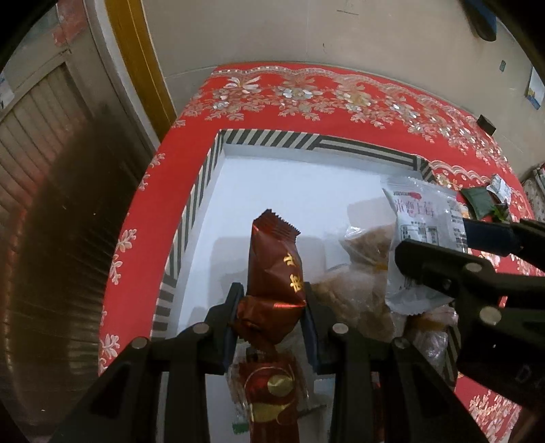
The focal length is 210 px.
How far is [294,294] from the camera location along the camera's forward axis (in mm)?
94

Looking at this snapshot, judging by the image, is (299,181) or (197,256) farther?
(299,181)

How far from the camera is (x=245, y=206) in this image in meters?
0.184

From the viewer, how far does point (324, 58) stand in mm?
354

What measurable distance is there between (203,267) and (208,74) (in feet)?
1.655

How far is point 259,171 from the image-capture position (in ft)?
0.660

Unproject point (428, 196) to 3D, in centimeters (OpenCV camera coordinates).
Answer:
(9.5, -2.3, 9.7)

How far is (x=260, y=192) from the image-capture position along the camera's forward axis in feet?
0.626

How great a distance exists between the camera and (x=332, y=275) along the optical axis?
129mm

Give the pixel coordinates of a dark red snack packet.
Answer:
(274,269)

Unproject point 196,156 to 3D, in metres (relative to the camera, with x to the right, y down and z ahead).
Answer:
(-0.084, -0.091, 0.220)

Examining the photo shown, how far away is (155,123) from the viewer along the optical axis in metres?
0.445

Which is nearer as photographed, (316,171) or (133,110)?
(316,171)

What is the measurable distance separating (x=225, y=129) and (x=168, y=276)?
144mm

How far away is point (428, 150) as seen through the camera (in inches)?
9.02

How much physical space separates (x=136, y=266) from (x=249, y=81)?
0.351 metres

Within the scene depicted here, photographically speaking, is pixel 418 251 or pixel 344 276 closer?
pixel 418 251

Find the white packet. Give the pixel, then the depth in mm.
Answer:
[422,222], 92 mm

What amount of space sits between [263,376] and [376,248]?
11.0 centimetres
